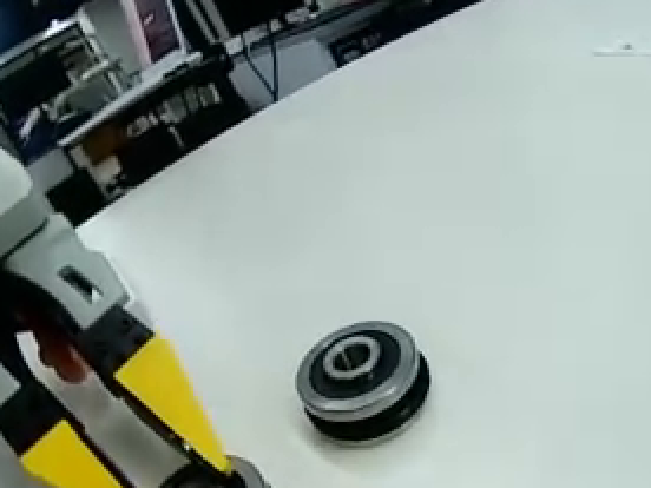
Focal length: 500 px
[request] Work out how far the spot at pixel (312, 234) is from the camera's viewpoint.
a) 1.0 ft b) 0.7 ft
[reply] a) 1.0 ft
[request] If you stretched a string from the spot at pixel (553, 442) straight to the spot at pixel (128, 144), how long would it be?
a) 11.7 ft b) 5.9 ft
[reply] a) 11.7 ft
[request] How far from the camera would you say the spot at pixel (515, 279) is?
a) 1.1 ft b) 3.4 ft c) 1.9 ft d) 0.6 ft
[reply] d) 0.6 ft
